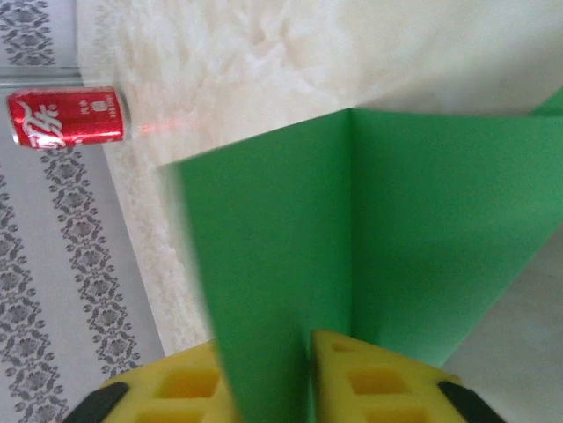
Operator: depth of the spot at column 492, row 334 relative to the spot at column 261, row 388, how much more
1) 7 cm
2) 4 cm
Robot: 2
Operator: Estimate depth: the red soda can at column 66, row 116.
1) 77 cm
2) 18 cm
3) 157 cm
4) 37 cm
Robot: 4
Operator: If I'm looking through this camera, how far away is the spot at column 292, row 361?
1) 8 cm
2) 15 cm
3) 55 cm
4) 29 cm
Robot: 1
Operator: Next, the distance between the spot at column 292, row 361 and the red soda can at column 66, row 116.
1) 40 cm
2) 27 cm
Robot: 1
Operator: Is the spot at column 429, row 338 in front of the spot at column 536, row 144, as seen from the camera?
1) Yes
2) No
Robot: 2
